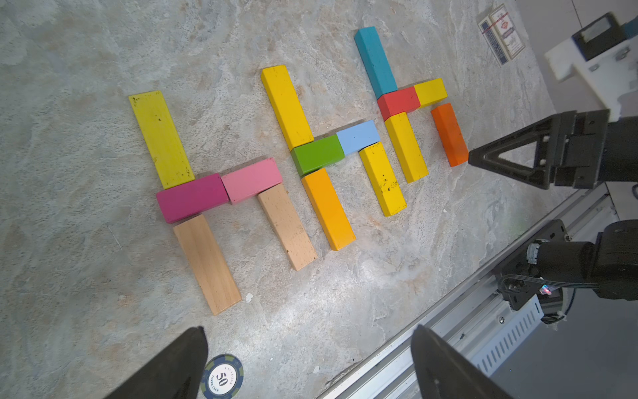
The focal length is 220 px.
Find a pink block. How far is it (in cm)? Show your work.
Location: (256, 178)
Edges: (226, 191), (278, 169)
Size in the image = √((278 - 226)² + (191 - 169)²) = 56 px
Physical size ≈ 6.0 cm
Distance from the camera = focal length · physical size / size in the image = 220 · 6.0 / 56 = 23.6 cm
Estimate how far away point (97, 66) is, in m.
0.209
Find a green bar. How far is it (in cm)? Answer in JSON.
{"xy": [317, 154], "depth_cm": 27.0}
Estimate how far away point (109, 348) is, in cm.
19.2
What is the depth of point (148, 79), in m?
0.222
